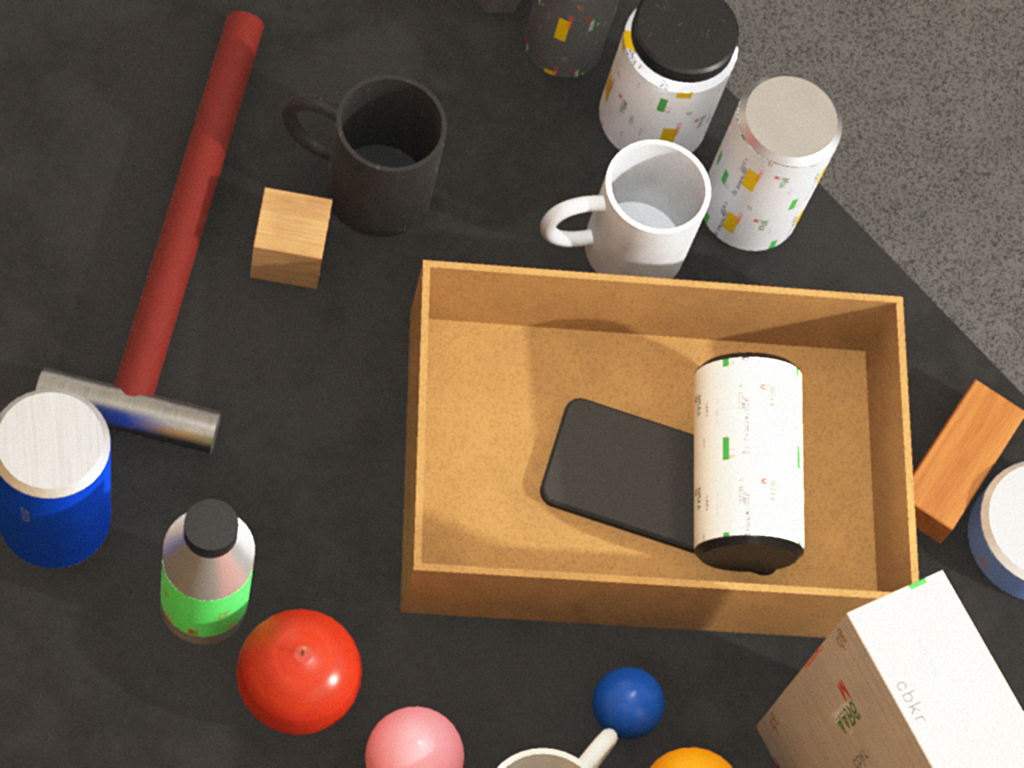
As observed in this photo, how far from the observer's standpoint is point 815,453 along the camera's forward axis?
159.8 centimetres

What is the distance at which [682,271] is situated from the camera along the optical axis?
164.2cm

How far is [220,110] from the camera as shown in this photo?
1.613m

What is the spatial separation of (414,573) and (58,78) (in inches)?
16.82

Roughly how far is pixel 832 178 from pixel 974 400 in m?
0.902

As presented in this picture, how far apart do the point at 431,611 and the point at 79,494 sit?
0.236m

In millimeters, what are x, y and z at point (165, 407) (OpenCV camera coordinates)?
(-209, 14, 1523)

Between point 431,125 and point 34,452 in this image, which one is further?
point 431,125

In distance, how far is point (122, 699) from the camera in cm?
147.2

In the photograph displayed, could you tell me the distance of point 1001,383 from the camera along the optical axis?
1.641m

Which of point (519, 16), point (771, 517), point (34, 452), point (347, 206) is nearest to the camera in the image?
point (34, 452)

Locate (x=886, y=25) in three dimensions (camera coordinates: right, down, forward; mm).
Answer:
(380, -364, 2564)

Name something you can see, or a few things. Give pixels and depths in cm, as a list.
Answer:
- hammer [175, 265]: 156.4 cm
- cube [290, 238]: 156.3 cm

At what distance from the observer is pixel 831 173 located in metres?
2.483

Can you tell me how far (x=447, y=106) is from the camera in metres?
1.667

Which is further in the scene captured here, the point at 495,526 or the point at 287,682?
the point at 495,526

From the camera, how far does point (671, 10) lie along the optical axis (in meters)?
1.583

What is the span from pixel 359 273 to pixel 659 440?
0.718 feet
